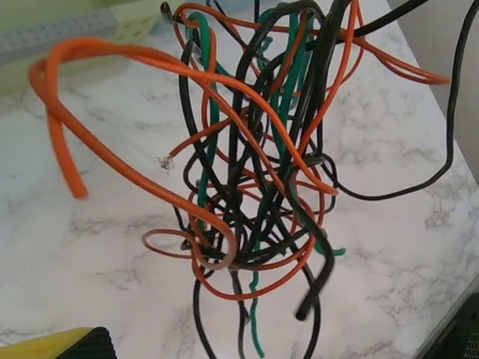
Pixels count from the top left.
[request] Tell me the sideways distance I'd have to cover to line up with the pale green plastic basket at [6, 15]. Answer in centimetres.
[reply] About 19.9 centimeters left, I think.
[request] What is the forward (approach-axis) distance from the jaw tips to the pale green plastic basket, in centimetres?
[reply] Around 24.8 centimeters forward.
[request] vertical offset of the pale green plastic basket from the tool axis in the gripper frame, in centimetres?
[reply] Move 5.9 centimeters up.
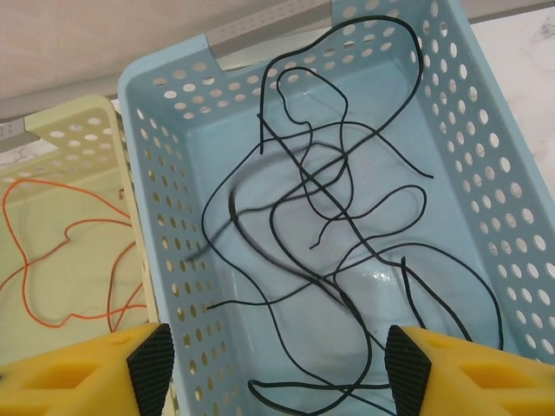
[request] Tell me the sideways distance I'd have to cover to line up with the blue basket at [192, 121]. Answer in centimetres.
[reply] About 7.2 centimeters left, I think.
[request] What is the forward (approach-axis) distance from the jaw tips to the blue basket, in centimetres?
[reply] Around 21.5 centimeters forward.
[request] vertical offset of the blue basket from the tool axis in the gripper frame, in centimetres?
[reply] Move 1.6 centimeters up.
